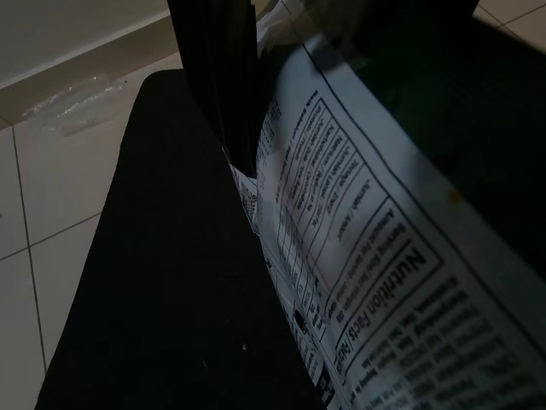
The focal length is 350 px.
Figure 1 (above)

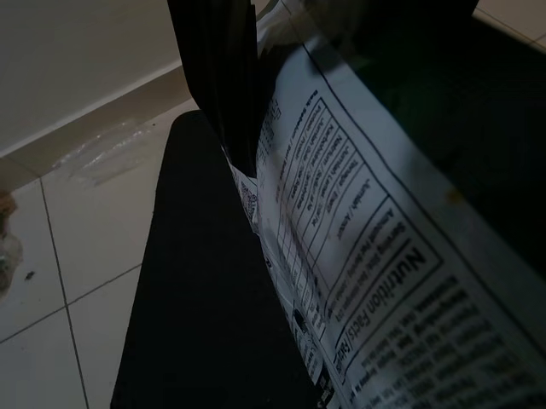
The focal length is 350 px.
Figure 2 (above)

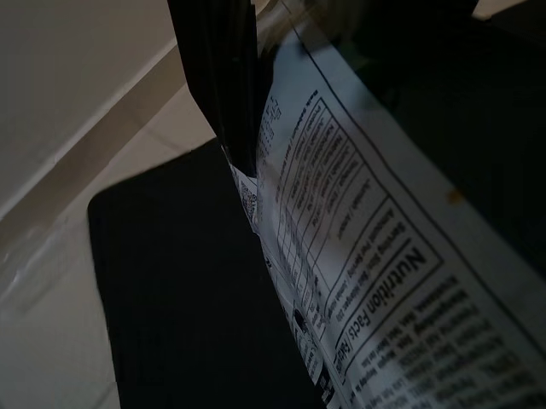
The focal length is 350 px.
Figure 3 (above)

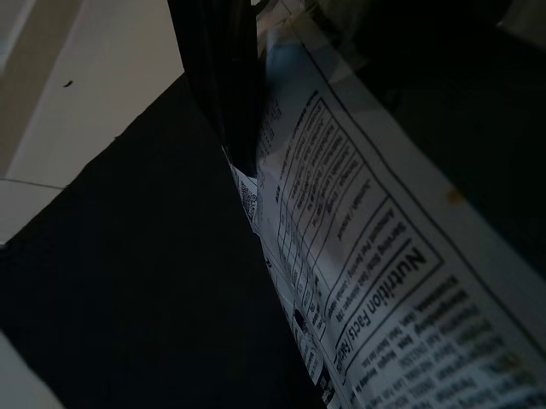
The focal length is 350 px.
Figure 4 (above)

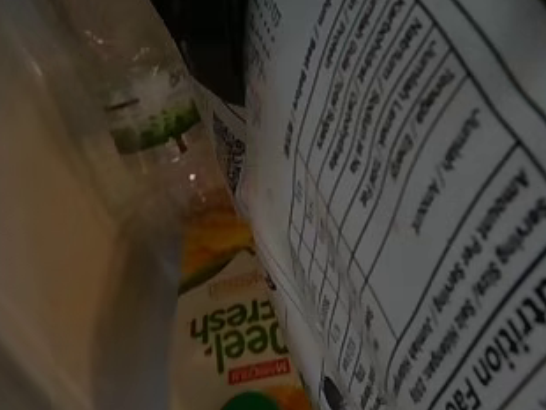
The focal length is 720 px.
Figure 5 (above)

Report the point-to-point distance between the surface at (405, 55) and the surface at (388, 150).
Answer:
Straight line: 0.9 cm.
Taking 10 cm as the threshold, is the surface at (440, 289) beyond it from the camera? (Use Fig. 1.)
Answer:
No
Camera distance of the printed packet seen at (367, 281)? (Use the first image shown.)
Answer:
Roughly 7.1 cm.
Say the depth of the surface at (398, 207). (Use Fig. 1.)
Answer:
Depth: 6.6 cm.
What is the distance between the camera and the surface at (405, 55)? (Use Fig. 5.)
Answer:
The camera is 6.2 cm from the surface at (405, 55).
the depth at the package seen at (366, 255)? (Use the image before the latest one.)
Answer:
That's 6.7 cm.
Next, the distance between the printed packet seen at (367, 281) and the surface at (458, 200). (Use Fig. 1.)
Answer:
I get 2.4 cm.
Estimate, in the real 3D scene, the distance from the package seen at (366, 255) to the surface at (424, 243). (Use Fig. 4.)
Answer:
Roughly 1.1 cm.
